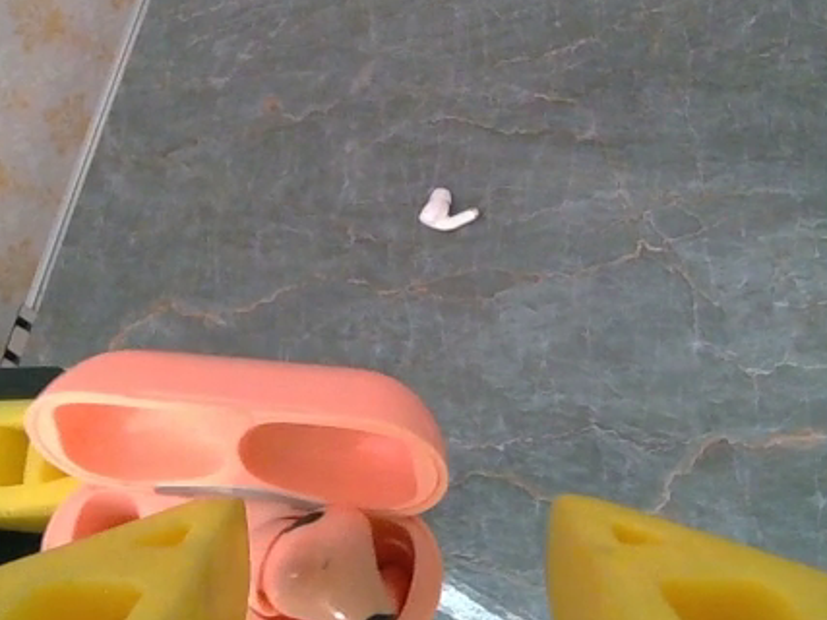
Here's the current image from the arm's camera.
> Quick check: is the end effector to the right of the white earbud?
No.
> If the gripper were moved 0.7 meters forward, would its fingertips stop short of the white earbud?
No.
